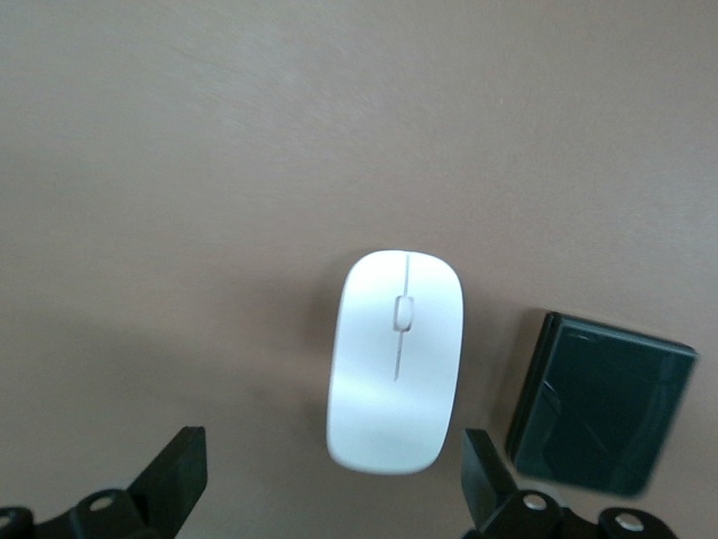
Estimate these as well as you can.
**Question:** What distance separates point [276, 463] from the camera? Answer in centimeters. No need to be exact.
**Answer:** 23 cm.

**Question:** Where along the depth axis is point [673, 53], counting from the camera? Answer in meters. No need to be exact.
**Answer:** 0.20 m.

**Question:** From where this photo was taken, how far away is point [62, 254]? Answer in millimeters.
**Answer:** 212 mm.

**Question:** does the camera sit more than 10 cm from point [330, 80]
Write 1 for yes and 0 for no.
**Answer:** 1

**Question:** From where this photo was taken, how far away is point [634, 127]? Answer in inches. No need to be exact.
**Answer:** 8 in.

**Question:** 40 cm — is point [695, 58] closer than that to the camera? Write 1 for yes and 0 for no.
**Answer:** 1

